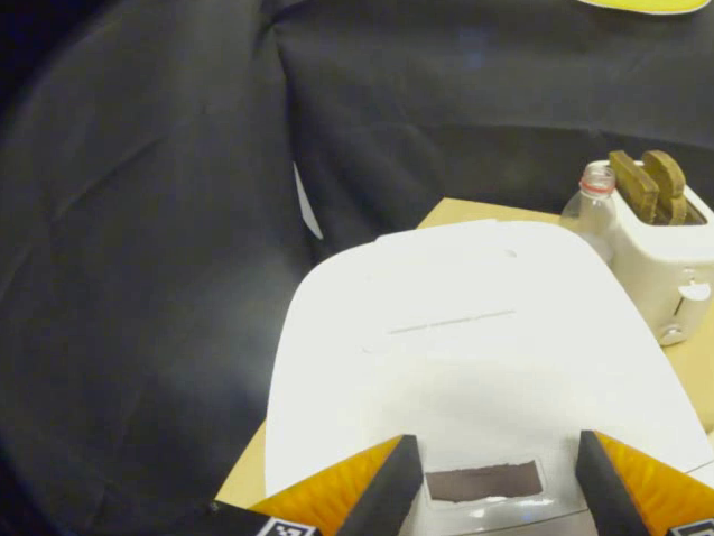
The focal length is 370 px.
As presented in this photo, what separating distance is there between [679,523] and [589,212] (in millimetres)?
364

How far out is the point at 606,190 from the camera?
0.974ft

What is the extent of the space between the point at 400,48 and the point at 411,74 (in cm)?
6.2

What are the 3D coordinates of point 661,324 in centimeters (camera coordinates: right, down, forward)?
(31.8, 6.7, 27.3)

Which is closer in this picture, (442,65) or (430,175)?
(442,65)

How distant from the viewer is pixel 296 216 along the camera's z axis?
833 millimetres

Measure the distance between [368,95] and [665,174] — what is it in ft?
1.734

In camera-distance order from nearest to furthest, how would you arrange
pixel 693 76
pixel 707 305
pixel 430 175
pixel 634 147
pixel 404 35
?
pixel 707 305, pixel 693 76, pixel 634 147, pixel 404 35, pixel 430 175

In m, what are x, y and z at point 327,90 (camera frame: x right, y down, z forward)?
(-0.093, -0.394, 0.644)

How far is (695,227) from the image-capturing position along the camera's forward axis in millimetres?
246

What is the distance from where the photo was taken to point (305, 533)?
7.4 centimetres

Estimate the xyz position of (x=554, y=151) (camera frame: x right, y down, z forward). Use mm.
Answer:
(315, -236, 514)

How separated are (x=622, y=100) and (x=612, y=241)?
308 mm

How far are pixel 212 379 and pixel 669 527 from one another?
33.94 inches

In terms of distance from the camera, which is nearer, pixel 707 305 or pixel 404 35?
pixel 707 305

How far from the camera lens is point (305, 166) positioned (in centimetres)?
80.6

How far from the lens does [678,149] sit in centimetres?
37.6

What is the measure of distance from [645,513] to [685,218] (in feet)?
1.221

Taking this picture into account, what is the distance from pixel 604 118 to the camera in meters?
0.425

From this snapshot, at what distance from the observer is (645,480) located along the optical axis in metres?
0.070

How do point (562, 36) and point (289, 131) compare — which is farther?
point (289, 131)

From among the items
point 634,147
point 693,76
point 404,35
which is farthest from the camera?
point 404,35

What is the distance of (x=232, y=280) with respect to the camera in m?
0.761
